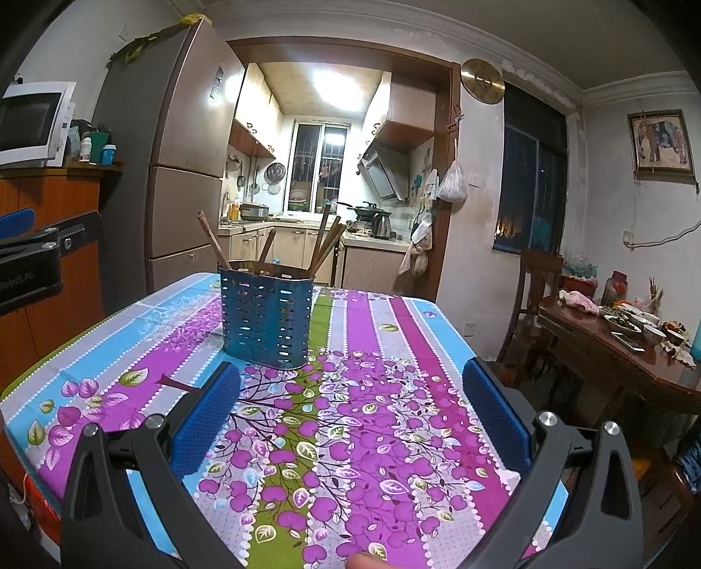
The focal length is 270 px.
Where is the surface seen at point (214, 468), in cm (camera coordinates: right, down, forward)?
(-13.4, 17.5, 19.4)

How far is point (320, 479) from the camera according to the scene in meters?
0.211

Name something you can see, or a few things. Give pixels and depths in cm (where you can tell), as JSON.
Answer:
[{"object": "floral tablecloth", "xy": [351, 416], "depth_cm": 30.8}, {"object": "chair", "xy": [537, 285], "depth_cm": 165.3}, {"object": "blue perforated utensil holder", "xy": [266, 315], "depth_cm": 36.1}, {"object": "dark wooden table", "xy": [614, 350]}]

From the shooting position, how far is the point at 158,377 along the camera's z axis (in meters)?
0.297

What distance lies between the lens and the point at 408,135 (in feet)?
5.974

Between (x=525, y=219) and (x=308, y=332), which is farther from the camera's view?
(x=525, y=219)

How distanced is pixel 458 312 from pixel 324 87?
255.8 centimetres

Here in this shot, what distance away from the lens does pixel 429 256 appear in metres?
1.649

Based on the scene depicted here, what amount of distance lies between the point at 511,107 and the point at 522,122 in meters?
0.144

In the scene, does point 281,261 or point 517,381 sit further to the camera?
point 281,261

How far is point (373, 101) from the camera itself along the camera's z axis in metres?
2.314

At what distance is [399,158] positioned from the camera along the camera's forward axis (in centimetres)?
227.1

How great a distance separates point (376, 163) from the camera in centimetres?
244.1

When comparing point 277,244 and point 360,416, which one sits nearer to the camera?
point 360,416

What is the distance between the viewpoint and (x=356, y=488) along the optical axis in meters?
0.205

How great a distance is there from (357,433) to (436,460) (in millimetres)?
97

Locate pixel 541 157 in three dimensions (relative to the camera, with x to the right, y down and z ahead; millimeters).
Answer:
(1501, -1045, 1545)

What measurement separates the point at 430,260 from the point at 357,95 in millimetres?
2140
